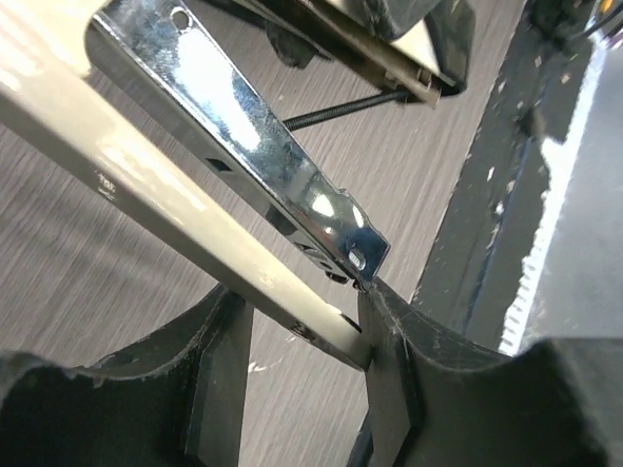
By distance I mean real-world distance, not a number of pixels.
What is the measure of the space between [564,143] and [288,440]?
403mm

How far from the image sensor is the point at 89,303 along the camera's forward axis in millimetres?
250

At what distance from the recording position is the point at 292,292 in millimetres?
92

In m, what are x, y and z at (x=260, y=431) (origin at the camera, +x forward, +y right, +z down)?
(0.283, -0.035, 0.136)

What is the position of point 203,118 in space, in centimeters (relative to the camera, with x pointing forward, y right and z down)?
(8.0, -2.1, -2.2)

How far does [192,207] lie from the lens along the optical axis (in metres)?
0.075

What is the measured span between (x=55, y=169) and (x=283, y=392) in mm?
207

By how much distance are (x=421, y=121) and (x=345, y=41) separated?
0.283 metres

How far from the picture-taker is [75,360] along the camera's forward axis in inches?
9.60

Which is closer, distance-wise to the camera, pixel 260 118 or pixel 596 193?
pixel 260 118

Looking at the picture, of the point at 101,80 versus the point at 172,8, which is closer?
the point at 172,8

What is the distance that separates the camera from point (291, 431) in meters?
0.292

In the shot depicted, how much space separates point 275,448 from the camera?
0.286m

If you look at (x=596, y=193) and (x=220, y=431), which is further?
(x=596, y=193)

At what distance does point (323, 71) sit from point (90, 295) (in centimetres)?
23.4

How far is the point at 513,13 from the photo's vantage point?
427 millimetres

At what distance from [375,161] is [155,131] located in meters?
0.170

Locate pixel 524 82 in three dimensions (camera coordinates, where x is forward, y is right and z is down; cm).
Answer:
(42.2, 22.0, -15.6)

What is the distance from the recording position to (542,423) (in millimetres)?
35

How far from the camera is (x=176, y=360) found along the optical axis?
71 mm

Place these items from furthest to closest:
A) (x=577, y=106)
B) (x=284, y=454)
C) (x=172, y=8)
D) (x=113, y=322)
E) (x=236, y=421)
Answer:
1. (x=577, y=106)
2. (x=284, y=454)
3. (x=113, y=322)
4. (x=236, y=421)
5. (x=172, y=8)

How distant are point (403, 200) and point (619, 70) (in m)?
0.370

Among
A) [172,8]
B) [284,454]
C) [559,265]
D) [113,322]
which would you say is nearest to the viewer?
[172,8]
